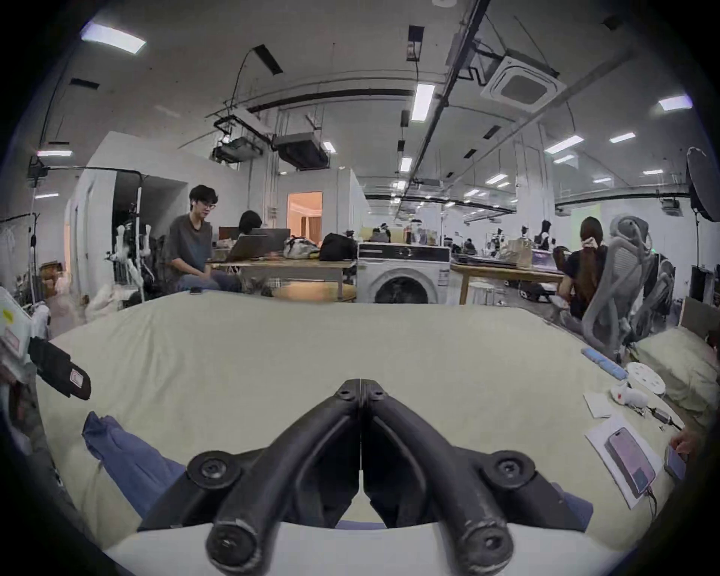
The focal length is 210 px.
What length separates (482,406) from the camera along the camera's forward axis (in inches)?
12.45

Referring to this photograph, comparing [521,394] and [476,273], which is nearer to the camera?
[521,394]

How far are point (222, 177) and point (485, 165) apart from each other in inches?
345.41

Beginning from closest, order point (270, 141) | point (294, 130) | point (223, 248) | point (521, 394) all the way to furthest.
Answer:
point (521, 394) < point (223, 248) < point (270, 141) < point (294, 130)

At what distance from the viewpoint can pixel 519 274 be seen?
3.850ft

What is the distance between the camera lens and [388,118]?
558.0 centimetres

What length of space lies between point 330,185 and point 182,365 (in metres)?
6.361

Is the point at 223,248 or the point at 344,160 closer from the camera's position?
the point at 223,248

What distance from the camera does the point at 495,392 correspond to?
1.146 feet

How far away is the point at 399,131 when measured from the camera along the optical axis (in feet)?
20.820

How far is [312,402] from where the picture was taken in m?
0.342

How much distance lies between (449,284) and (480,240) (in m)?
6.940

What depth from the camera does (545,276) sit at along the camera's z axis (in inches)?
45.01

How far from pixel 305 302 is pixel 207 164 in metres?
5.543

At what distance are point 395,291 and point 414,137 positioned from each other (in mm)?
7907

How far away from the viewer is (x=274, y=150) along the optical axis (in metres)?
4.806

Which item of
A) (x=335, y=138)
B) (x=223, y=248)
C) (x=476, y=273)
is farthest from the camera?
(x=335, y=138)

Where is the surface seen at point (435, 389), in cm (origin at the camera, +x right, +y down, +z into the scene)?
(15.4, 20.5, 38.4)

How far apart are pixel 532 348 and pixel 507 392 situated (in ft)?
0.976

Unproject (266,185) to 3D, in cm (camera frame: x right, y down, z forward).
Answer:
(-272.6, -301.1, 538.4)

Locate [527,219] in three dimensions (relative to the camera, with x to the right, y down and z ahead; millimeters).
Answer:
(4800, -1951, 4658)

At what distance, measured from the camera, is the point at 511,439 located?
22.3 cm

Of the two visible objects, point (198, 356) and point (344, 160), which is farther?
point (344, 160)
